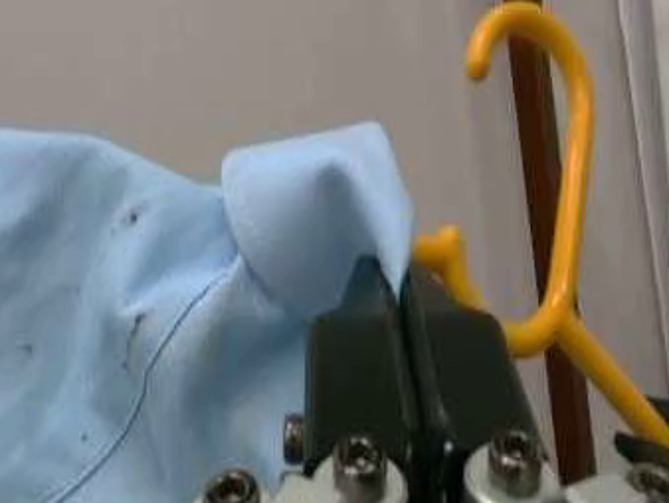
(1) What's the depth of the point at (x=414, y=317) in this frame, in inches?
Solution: Looks like 5.0 inches.
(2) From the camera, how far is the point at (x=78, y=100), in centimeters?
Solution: Somewhere near 60.1 centimeters.
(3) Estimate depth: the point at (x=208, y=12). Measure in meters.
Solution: The point at (x=208, y=12) sits about 0.685 meters away.
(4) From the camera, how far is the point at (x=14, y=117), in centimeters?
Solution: 57.0 centimeters.
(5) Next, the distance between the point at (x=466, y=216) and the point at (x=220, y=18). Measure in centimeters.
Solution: Somewhere around 38.4 centimeters.
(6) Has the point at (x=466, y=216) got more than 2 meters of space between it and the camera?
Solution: no
